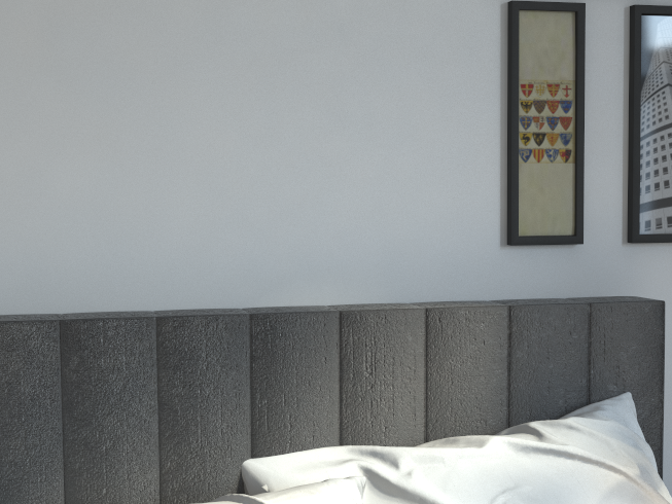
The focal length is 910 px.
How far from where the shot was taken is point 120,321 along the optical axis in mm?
1585

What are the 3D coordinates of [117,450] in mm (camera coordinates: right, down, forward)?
(-387, 352, 1592)

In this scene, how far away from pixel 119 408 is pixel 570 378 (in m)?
0.87

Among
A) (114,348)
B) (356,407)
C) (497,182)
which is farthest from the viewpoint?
(497,182)

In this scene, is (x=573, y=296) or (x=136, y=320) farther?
(x=573, y=296)

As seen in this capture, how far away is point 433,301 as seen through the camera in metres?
1.84

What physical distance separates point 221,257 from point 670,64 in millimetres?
1049

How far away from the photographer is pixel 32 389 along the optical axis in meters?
1.55

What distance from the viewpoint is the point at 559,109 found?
195 cm

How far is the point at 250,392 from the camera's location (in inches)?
65.2

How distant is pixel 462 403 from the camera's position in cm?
176

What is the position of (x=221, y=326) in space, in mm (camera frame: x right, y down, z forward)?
(-206, 134, 1632)

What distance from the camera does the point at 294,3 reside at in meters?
1.81

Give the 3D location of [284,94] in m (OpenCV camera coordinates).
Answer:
(-0.10, -0.31, 1.81)

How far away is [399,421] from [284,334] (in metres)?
0.28

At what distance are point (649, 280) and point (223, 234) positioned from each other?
36.9 inches

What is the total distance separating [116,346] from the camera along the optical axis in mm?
1585

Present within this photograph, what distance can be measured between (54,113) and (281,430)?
2.41 feet

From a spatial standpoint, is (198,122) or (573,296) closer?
(198,122)

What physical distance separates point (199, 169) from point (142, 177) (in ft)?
0.37

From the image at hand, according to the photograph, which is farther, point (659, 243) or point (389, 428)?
point (659, 243)

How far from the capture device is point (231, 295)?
1.80m

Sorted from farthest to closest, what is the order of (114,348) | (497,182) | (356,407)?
(497,182) → (356,407) → (114,348)
